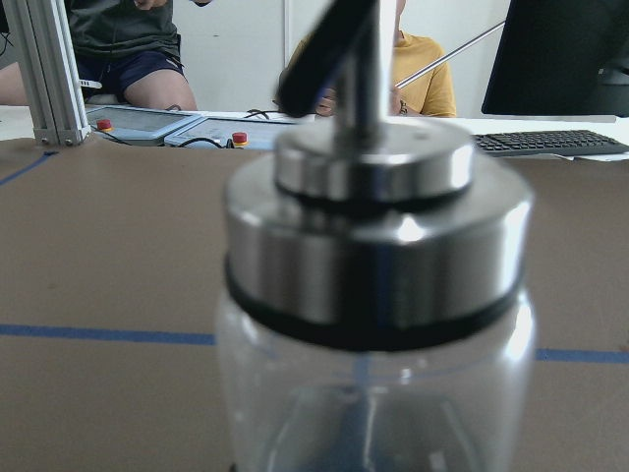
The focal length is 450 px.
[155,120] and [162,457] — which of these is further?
[155,120]

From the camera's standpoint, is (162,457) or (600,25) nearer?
(162,457)

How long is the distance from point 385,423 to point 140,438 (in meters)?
0.121

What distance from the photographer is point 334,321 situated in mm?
263

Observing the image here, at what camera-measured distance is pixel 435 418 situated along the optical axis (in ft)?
0.771

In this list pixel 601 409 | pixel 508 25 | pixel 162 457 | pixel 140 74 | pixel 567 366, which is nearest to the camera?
pixel 162 457

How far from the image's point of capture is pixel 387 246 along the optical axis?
0.259 metres

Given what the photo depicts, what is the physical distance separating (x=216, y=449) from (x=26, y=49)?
1.892 ft

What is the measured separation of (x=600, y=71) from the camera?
703 mm

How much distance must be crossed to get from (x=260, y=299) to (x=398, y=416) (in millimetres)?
105

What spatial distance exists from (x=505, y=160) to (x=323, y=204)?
0.434m

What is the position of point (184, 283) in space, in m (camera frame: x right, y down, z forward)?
(-0.099, 0.037, 0.342)

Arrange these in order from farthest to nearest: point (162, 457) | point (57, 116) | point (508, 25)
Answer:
point (508, 25) > point (57, 116) > point (162, 457)

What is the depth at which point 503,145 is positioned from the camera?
0.986m

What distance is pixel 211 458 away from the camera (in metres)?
0.213

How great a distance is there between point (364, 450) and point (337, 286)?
0.085 meters

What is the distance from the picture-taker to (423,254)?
274 millimetres

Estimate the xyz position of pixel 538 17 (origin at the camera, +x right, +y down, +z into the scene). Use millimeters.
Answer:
(317, -310, 645)

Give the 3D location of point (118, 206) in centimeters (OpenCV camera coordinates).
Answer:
(-20.1, -2.8, 46.3)

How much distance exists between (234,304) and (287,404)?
0.282 feet

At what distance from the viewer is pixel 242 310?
0.296 metres

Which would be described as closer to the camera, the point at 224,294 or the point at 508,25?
the point at 224,294

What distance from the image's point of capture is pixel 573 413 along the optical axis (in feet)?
0.793
